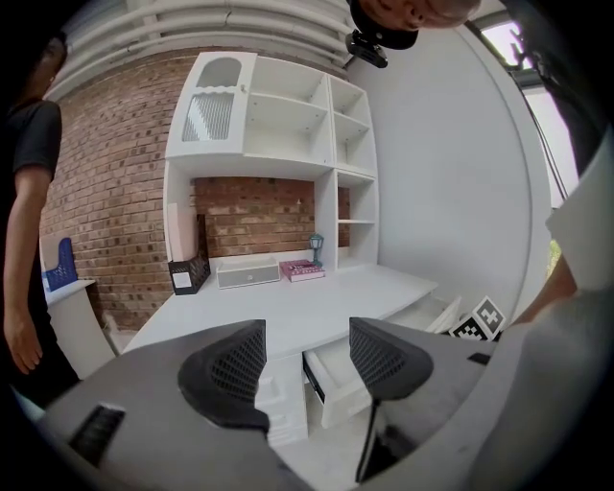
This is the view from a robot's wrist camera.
1. Point to any drawer. Don't guess: give 'can't see it' if it isn't shown.
(332, 379)
2. How long would a straight line from pixel (244, 135) to pixel (366, 215) be? No need to be exact. Reply in plain English.
roughly 76 cm
